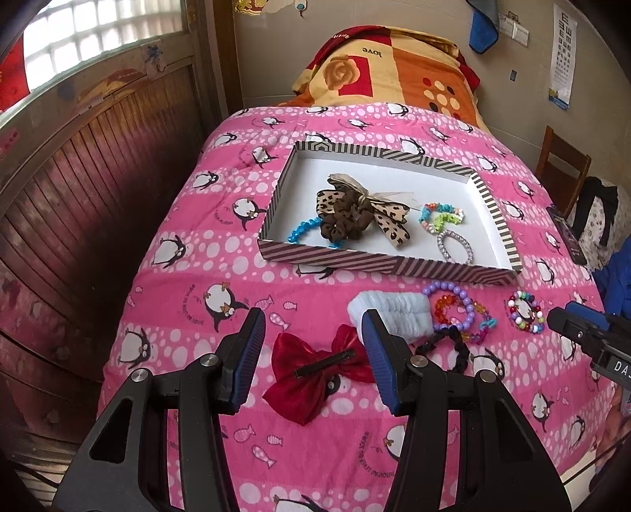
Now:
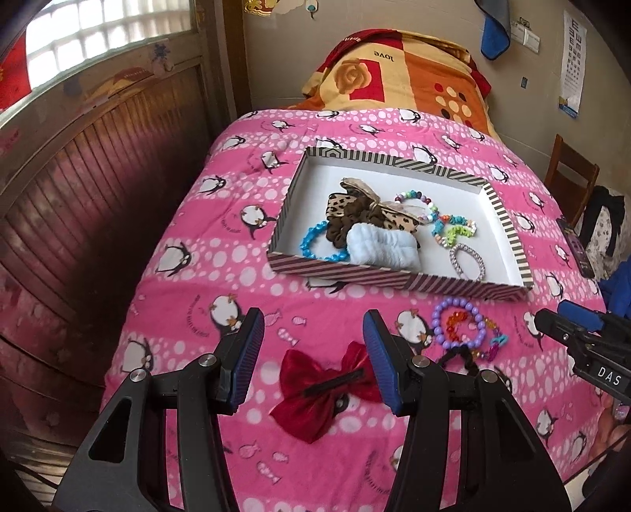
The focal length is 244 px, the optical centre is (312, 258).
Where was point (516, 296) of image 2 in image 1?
[505, 280]
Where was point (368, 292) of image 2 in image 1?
[357, 276]
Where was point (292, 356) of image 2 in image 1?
[283, 339]
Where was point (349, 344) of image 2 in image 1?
[339, 327]
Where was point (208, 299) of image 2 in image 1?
[203, 288]
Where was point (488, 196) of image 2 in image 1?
[476, 185]
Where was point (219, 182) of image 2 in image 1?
[212, 177]
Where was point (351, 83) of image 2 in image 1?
[340, 79]
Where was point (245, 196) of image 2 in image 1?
[237, 190]
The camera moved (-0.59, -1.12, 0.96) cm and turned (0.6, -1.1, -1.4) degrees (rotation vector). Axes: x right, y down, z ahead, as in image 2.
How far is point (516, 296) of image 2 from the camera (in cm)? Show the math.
Same point in image 1: (505, 280)
Lens distortion: too large to triangulate
Estimated depth ≈ 22.3 cm
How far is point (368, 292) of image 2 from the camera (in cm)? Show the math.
Same point in image 1: (357, 276)
Lens distortion: small
Without the rotation = (357, 276) rotated by (-0.6, 1.1, 1.4) degrees = (361, 280)
Shift in y = 280 - 292 = -12 px
Pixels from centre = 280 - 258 = 22 px
Depth = (focal length · move down - pixels from centre · move ahead) / shift = (244 · (-1.12) - 22 · 0.96) / (-12) = (-273.28 - 21.12) / (-12) = -294.4 / (-12) = 24.5 cm
